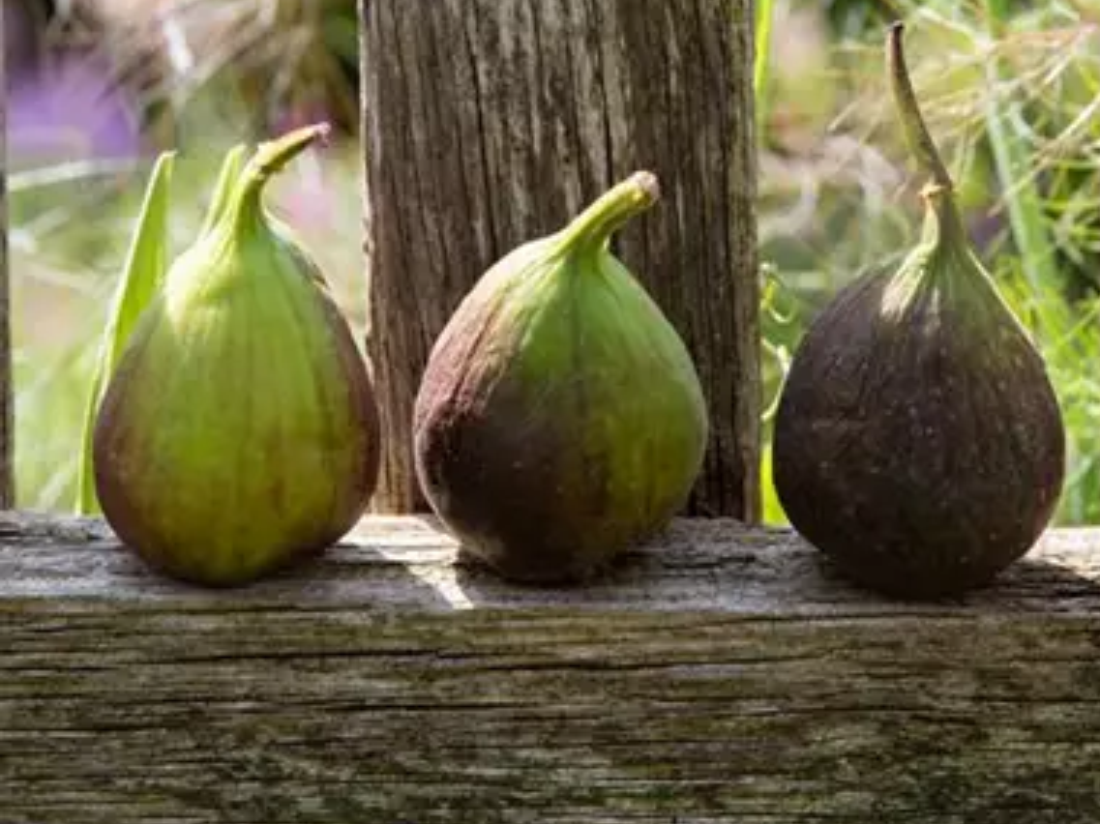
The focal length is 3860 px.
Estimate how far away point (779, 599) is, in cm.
68.8
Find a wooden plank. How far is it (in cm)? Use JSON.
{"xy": [561, 56], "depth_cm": 73.0}
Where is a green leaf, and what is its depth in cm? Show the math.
Pixel: (129, 311)
Opposite edges: (76, 512), (169, 152)
Size in pixels = √((169 - 76)² + (512 - 152)²) = 372 px
Real size ≈ 7.3 cm
Distance from the camera = focal length · real size / size in pixels = 3860 · 7.3 / 372 = 75.7 cm
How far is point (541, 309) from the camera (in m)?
0.677
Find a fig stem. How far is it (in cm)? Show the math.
Pixel: (915, 117)
Opposite edges: (889, 27), (950, 198)
Size in pixels = √((950 - 889)² + (198 - 27)²) = 182 px
Real size ≈ 3.2 cm
Distance from the camera = focal length · real size / size in pixels = 3860 · 3.2 / 182 = 67.9 cm
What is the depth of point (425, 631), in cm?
68.1
